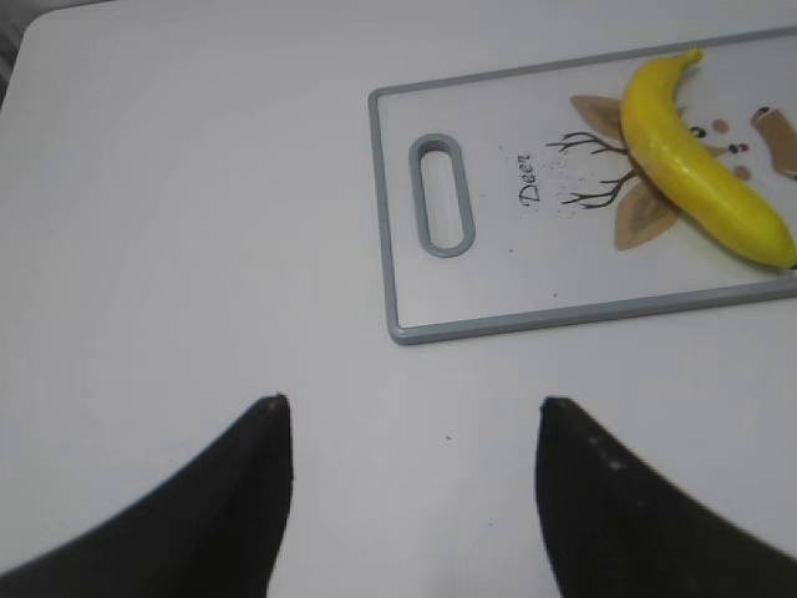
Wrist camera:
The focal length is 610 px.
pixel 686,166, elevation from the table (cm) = 4
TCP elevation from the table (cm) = 25
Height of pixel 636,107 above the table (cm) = 3
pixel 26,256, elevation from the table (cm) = 0
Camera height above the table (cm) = 37
